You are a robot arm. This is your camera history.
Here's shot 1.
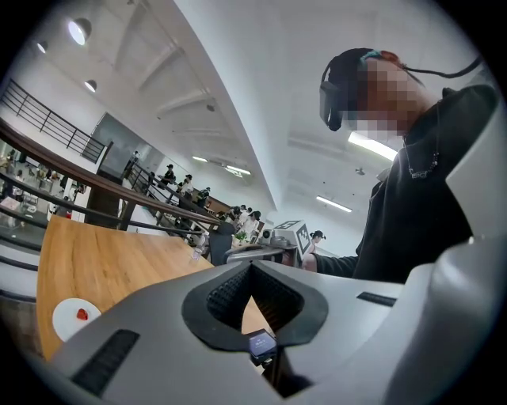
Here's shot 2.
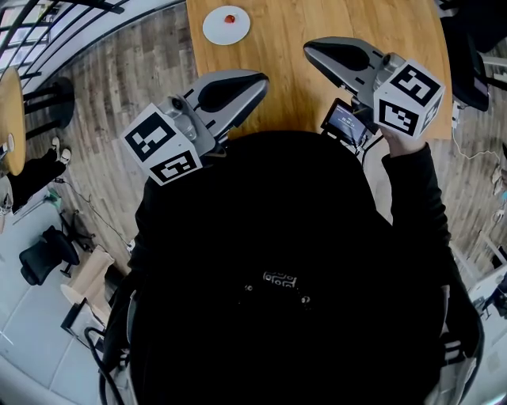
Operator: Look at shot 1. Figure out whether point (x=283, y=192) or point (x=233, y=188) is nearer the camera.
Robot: point (x=283, y=192)
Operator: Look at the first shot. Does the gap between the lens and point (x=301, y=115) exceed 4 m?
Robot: Nope.
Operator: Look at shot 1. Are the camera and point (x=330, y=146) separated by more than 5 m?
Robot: Nope.
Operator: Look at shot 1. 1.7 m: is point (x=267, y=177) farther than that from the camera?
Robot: Yep.
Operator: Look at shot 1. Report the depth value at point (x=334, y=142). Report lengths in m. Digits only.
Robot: 1.98
